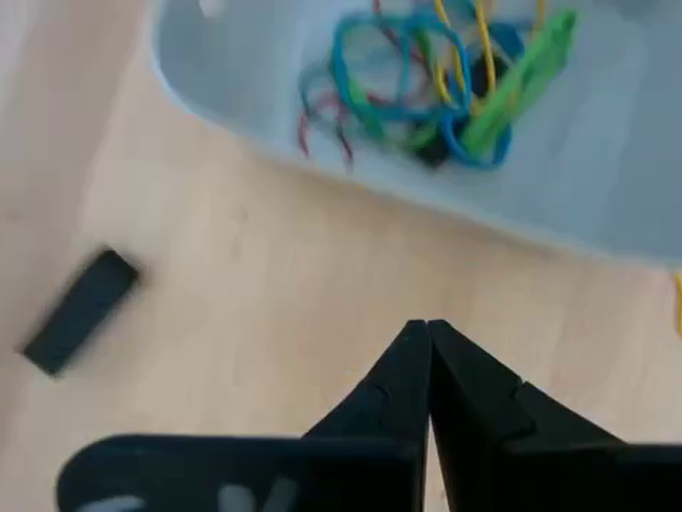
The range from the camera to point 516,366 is 0.213 m.
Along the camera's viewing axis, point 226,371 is 0.215 m out.
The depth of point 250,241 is 0.217 m.
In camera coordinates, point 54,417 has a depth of 0.216 m.
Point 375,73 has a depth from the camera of 0.215 m.
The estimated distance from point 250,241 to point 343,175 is 0.053 m.
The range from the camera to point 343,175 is 0.214 m.
